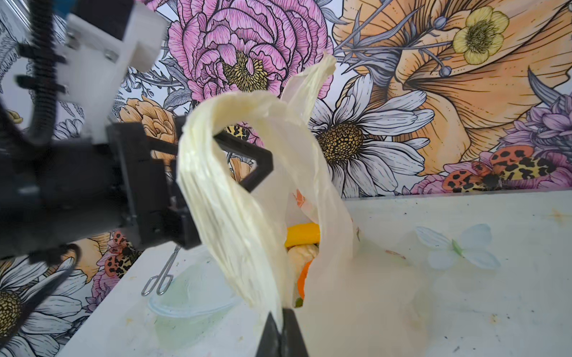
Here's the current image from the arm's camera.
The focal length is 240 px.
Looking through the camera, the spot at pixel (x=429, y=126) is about 0.431 metres away.
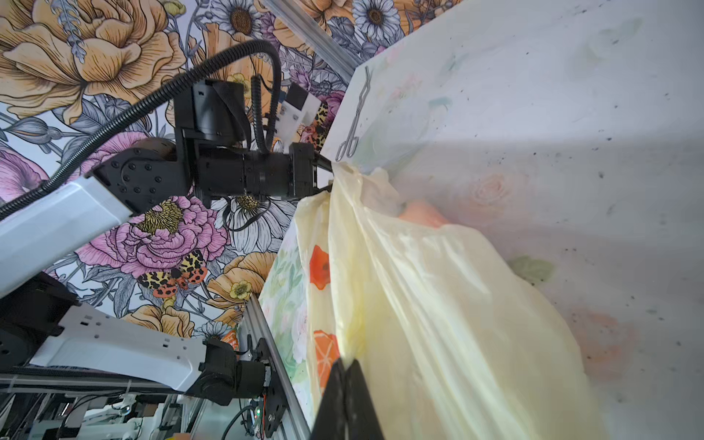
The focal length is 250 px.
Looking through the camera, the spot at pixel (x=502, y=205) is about 0.256 metres away.
